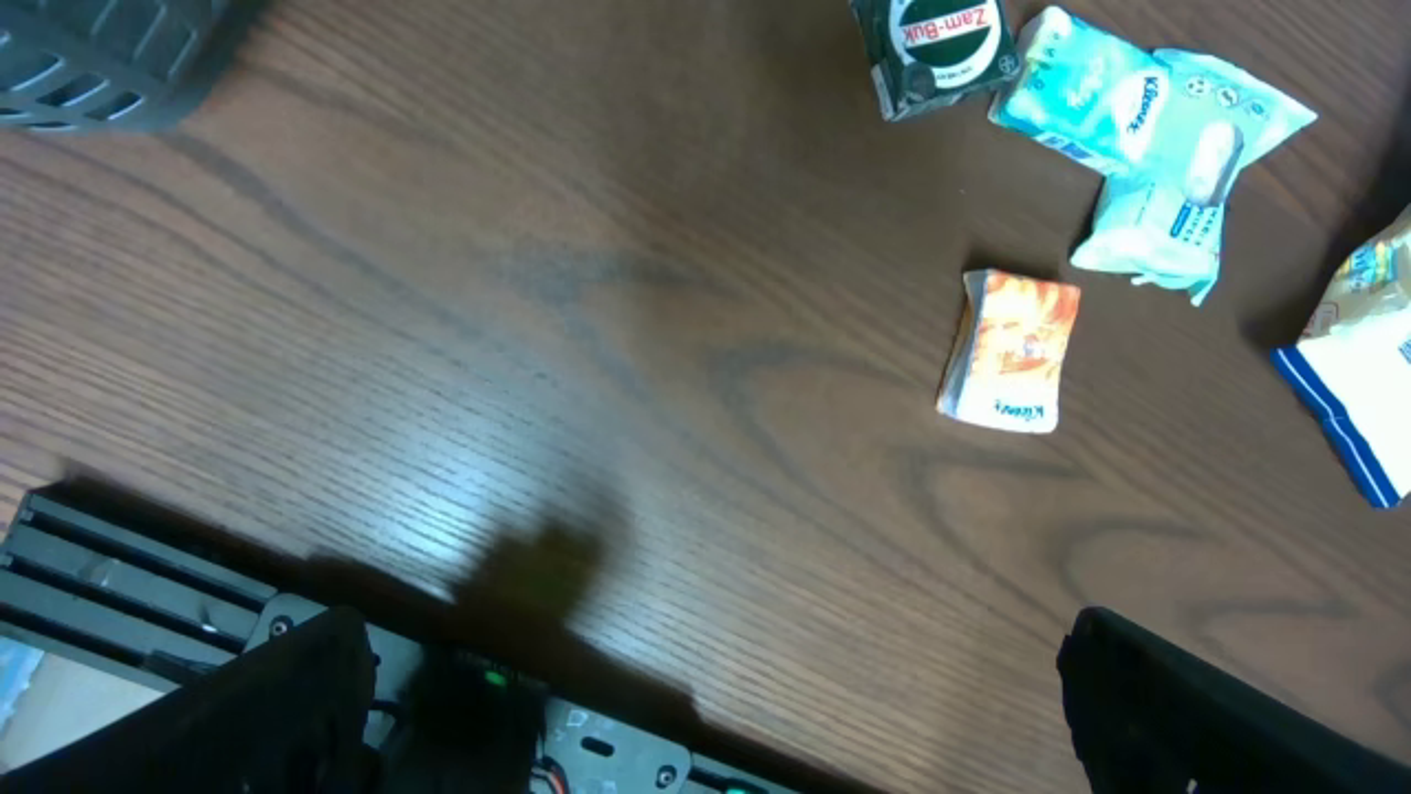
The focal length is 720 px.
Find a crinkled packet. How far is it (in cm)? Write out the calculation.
Location: (1021, 312)
Edge pixels: (994, 428), (1024, 279)
Size in the image = √((1024 − 994)² + (428 − 279)²) = 152 px
Actual size ≈ 7.1 cm
Depth = focal length × actual size ÷ size in the image = 720 × 7.1 ÷ 152 = 33.6 cm
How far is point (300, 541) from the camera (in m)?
0.326
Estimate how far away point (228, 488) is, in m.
0.319
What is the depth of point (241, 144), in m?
0.310
